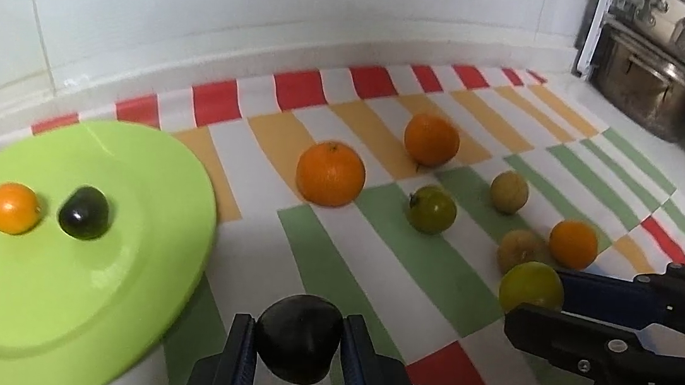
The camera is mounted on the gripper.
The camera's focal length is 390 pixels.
> Should someone behind the camera, looking the same way, grab the lime green plate near (9, 327) with their left or right hand if they want to reach across their body?
Right.
> Assuming they are the same real size, which would fill more of this camera's frame, the small orange fruit near (332, 170) or the dark green fruit near (297, 335)?
The dark green fruit.
